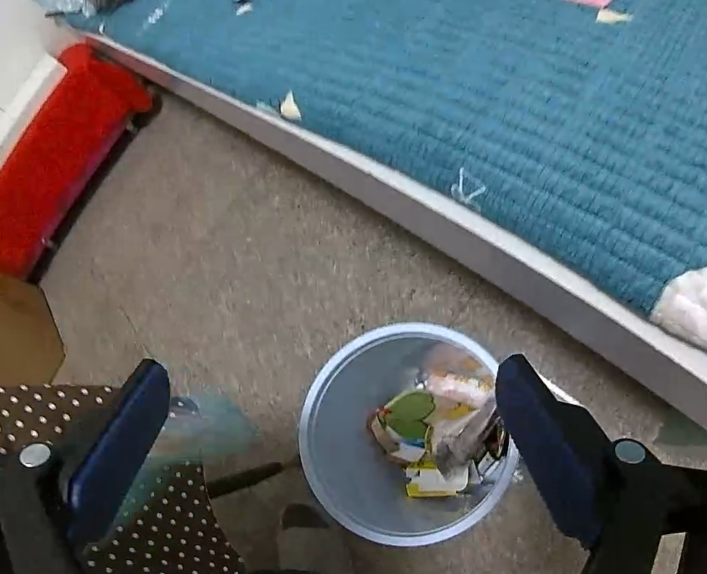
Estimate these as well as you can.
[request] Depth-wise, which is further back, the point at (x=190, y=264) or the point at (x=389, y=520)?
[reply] That would be the point at (x=190, y=264).
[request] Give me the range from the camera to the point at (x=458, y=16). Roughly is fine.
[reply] That's 38 centimetres.
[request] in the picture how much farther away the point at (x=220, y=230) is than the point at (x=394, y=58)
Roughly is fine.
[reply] Something like 62 centimetres.
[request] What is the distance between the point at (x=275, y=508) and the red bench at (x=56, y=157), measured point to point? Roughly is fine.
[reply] It's about 119 centimetres.
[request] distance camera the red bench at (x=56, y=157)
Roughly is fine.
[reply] 113 centimetres from the camera.
